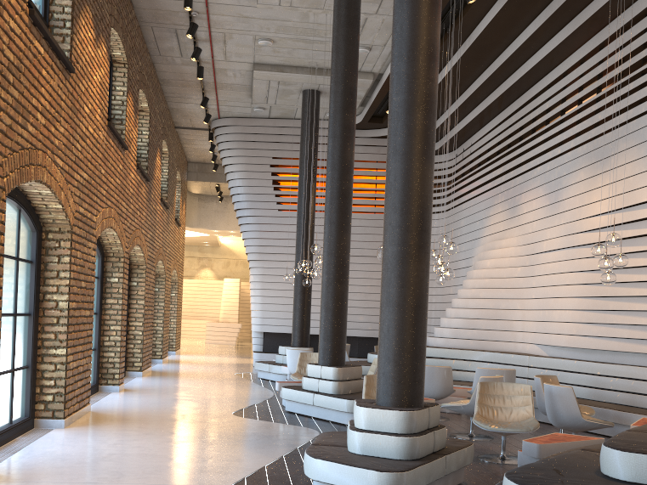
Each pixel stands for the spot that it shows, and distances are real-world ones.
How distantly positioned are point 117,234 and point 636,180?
7.27 m

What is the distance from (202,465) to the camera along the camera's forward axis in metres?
6.48

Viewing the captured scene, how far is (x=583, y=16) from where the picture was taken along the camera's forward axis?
33.7 ft

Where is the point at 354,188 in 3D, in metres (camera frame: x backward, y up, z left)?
(-18.57, 1.29, -0.75)

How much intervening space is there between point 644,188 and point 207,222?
78.3ft

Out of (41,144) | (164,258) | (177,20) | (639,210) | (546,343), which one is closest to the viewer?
(41,144)

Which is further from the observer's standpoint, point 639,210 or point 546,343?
point 546,343

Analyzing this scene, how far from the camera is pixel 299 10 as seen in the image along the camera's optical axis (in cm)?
1184

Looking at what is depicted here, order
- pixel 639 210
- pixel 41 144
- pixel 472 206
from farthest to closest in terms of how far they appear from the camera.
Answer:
pixel 472 206
pixel 639 210
pixel 41 144

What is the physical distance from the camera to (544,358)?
1106 cm

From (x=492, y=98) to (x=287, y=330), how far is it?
7785 mm

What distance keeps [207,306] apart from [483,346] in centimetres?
2537

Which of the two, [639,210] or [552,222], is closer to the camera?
[639,210]

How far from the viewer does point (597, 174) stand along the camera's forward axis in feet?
33.3

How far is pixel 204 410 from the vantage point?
10.1 meters

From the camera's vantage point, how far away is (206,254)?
39.1 m

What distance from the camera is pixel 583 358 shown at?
34.7 feet

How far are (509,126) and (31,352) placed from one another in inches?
379

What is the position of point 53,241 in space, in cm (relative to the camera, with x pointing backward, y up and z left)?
(-834, 0, 298)

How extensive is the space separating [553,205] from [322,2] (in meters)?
4.59

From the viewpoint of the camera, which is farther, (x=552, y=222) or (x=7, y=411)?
(x=552, y=222)

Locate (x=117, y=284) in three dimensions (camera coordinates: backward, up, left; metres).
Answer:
(-12.08, -0.68, 3.32)

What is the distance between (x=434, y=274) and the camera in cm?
1787
